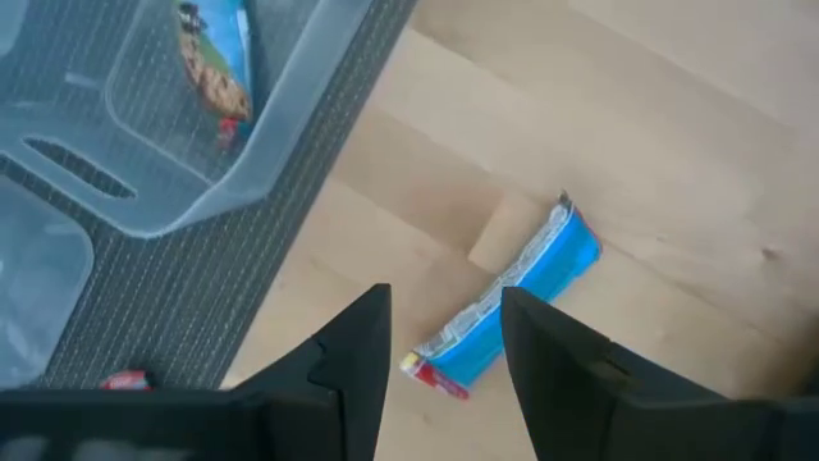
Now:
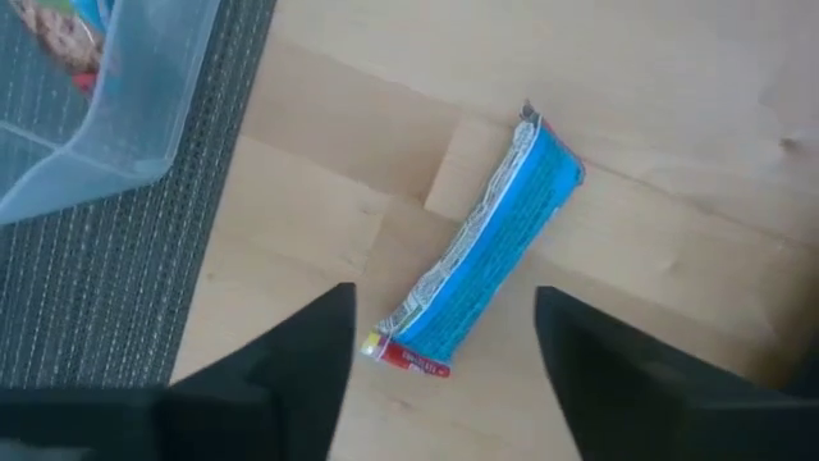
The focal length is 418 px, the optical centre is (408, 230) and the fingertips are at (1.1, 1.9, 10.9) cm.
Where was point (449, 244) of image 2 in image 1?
[484, 291]
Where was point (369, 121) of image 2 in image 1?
[434, 182]
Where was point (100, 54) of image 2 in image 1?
[243, 109]
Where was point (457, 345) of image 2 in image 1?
[478, 374]
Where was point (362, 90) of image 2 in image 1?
[433, 157]
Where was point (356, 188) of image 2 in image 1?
[415, 234]
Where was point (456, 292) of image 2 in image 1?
[486, 332]
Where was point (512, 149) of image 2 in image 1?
[547, 226]
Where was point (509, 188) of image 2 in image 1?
[543, 256]
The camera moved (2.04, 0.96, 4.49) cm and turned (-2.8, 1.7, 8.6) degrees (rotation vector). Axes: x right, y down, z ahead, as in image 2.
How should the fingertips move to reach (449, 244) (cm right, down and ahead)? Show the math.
Same point in image 1: (484, 291)
Lens distortion: small
With the camera's turn undone = (484, 291) rotated by (2.8, -1.7, -8.6) degrees = (478, 259)
Disparity in x = 478 − 449 = 29 px
Pixels from centre = 478 − 408 = 70 px
Depth = (focal length × move right − pixels from centre × move ahead) / disparity = (418 × 2.04 − 70 × 4.49) / 29 = (852.72 − 314.3) / 29 = 538.42 / 29 = 18.6 cm
Right of the camera = (x − centre x) × depth / focal length = (449 − 408) × 18.6 / 418 = 1.8 cm
Down from the camera = (y − centre y) × depth / focal length = (244 − 230) × 18.6 / 418 = 0.6 cm
From the fingertips = (right, down, depth) − fingertips = (1.8, 0.6, 18.6) − (1.1, 1.9, 10.9) = (0.7, -1.3, 7.7) cm
If I closed now, would that point be between the fingertips? no
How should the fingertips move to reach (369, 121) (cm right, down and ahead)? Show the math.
Same point in image 1: (434, 182)
Lens distortion: small
With the camera's turn undone = (434, 182) rotated by (2.8, -1.7, -8.6) degrees = (413, 159)
Disparity in x = 413 − 369 = 44 px
Pixels from centre = 413 − 408 = 5 px
Depth = (focal length × move right − pixels from centre × move ahead) / disparity = (418 × 2.04 − 5 × 4.49) / 44 = (852.72 − 22.45) / 44 = 830.27 / 44 = 18.9 cm
Right of the camera = (x − centre x) × depth / focal length = (369 − 408) × 18.9 / 418 = -1.8 cm
Down from the camera = (y − centre y) × depth / focal length = (121 − 230) × 18.9 / 418 = -4.9 cm
From the fingertips = (right, down, depth) − fingertips = (-1.8, -4.9, 18.9) − (1.1, 1.9, 10.9) = (-2.9, -6.8, 8.0) cm
If I closed now, would that point be between the fingertips? no
